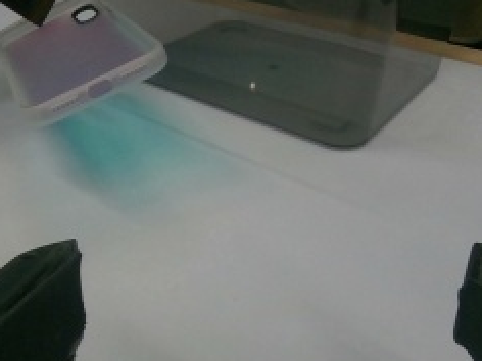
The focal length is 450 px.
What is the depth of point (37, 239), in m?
0.225
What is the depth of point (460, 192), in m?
0.245
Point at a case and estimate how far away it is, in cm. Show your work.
Location: (76, 52)
Endpoints: (9, 81), (135, 23)
Size in the image = √((135 − 9)² + (81 − 23)²) = 139 px
Actual size ≈ 7.6 cm
Distance from the camera = focal length × actual size ÷ size in the image = 450 × 7.6 ÷ 139 = 24.6 cm
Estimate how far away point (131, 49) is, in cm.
21.6
